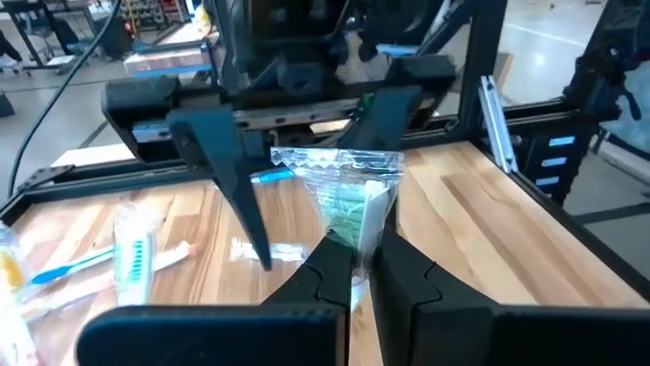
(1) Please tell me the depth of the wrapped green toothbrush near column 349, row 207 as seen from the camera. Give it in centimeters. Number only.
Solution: 9.2
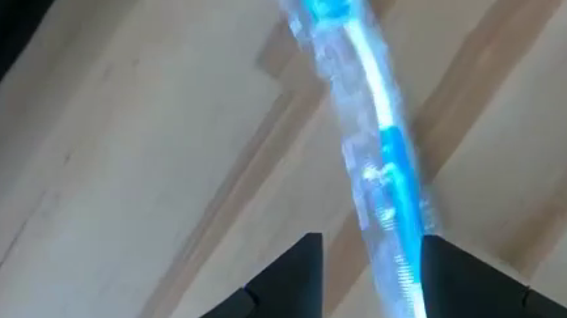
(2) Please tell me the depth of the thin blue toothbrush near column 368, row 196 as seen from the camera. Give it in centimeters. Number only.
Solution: 13.2
